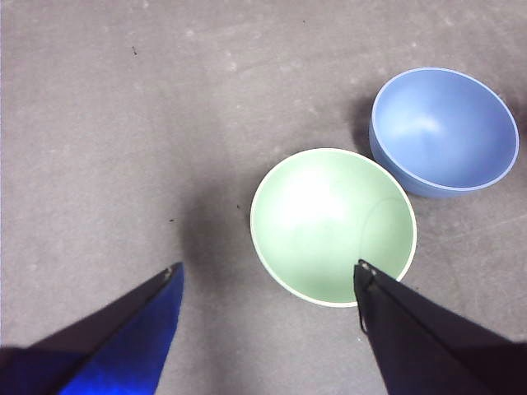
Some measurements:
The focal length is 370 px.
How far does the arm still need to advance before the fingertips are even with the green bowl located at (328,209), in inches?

10.6in

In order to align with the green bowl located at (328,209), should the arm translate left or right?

right

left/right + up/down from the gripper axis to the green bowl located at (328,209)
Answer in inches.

2.5in to the right, 3.3in down

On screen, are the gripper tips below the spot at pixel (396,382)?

no

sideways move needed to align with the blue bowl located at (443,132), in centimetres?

21.0cm to the right

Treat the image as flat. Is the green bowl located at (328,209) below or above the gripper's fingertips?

above

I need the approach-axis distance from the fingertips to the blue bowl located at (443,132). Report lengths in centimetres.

33.8cm

